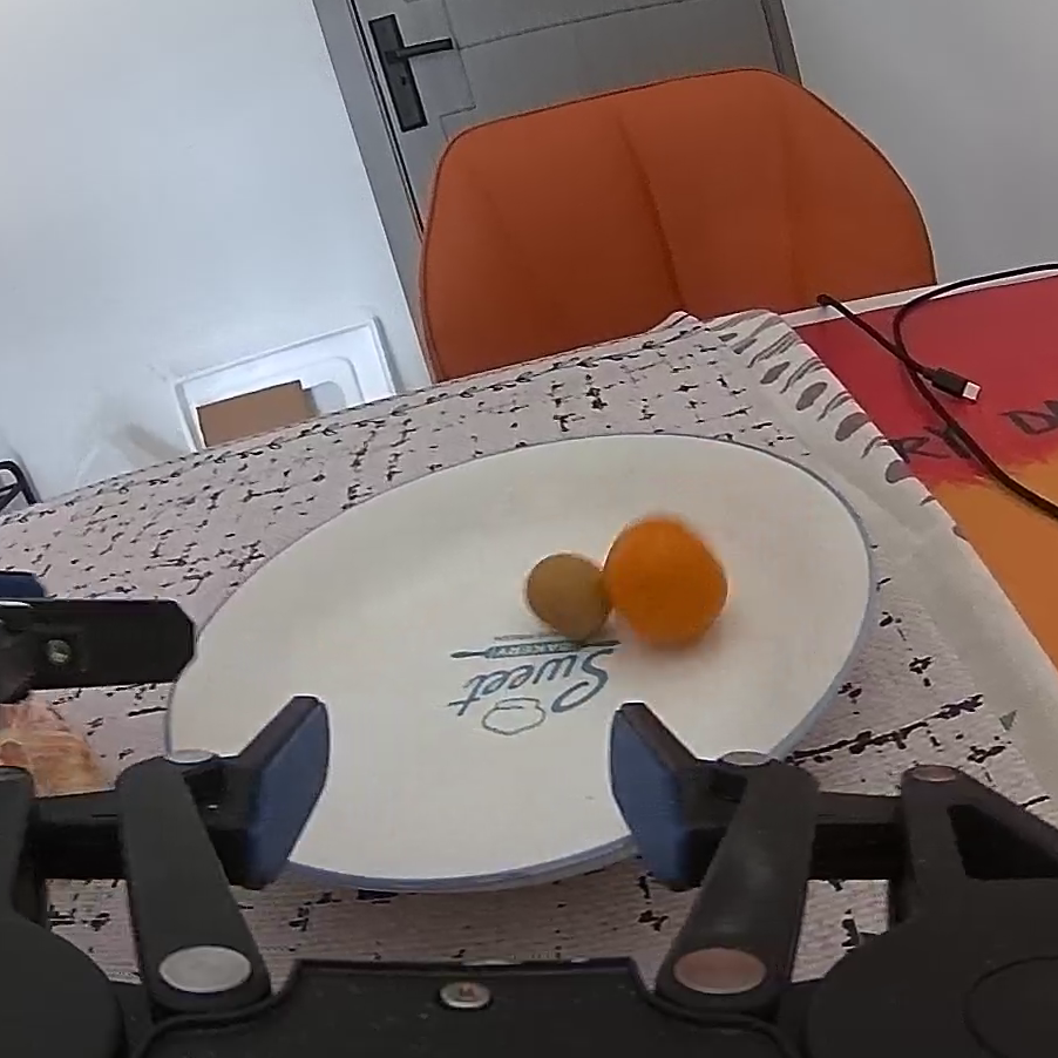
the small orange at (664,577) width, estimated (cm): 4
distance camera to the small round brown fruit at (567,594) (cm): 27
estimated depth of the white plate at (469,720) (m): 0.26
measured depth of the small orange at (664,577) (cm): 25
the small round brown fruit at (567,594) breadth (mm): 28
